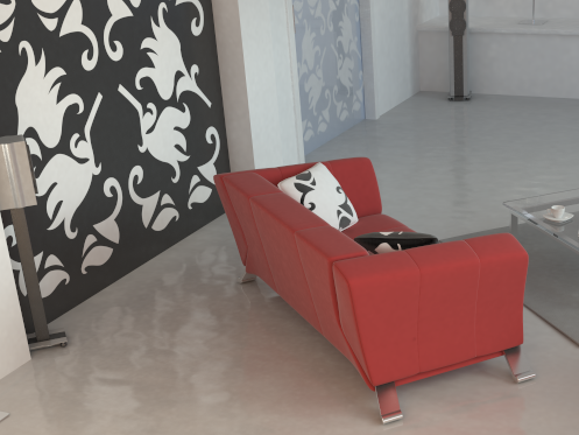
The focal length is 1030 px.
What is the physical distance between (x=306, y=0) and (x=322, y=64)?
0.58 meters

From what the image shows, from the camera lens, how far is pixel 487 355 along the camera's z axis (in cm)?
480

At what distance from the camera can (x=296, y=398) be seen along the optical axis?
481cm

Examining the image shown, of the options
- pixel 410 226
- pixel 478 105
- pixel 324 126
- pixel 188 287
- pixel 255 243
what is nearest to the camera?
pixel 255 243

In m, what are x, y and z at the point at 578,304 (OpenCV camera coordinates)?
(1.57, 0.47, 5.48)

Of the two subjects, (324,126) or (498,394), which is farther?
(324,126)

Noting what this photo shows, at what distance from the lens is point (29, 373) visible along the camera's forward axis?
17.4ft

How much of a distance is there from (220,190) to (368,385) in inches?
65.9

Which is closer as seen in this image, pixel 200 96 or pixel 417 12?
pixel 200 96

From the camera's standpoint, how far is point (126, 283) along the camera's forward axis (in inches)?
248

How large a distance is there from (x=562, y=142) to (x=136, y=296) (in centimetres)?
406

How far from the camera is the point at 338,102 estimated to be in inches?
358

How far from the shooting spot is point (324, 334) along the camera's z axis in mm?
5004

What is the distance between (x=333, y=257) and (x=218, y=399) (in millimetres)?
952

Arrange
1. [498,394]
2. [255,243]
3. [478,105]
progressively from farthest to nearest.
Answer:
[478,105], [255,243], [498,394]

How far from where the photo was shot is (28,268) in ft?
17.8

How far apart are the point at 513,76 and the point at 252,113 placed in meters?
3.78

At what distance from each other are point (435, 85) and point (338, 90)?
1.75 metres

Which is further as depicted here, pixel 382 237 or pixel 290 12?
pixel 290 12

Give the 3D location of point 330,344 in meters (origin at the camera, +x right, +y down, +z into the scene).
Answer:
(0.21, 0.65, 5.31)

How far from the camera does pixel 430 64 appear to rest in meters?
10.4

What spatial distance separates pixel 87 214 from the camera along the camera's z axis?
20.0 ft

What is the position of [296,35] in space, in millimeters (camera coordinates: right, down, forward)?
(65, -1423, 8317)
